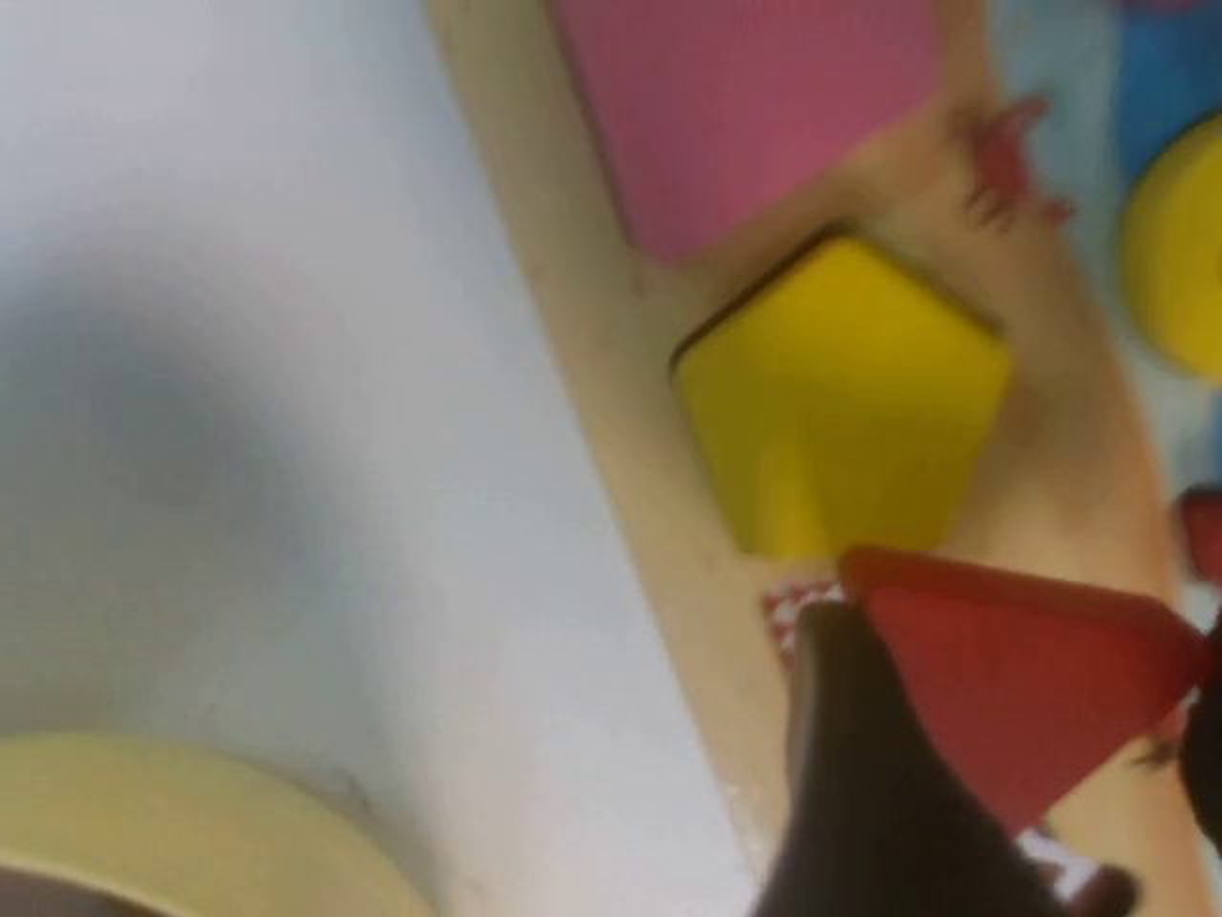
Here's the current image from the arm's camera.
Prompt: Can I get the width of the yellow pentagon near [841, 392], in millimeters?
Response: 38 mm

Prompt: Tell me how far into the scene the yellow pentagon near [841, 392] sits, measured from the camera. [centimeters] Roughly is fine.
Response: 14 cm

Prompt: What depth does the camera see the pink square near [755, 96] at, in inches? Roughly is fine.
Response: 5 in

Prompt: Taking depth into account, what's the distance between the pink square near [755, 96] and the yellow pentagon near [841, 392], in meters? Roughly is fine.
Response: 0.04 m

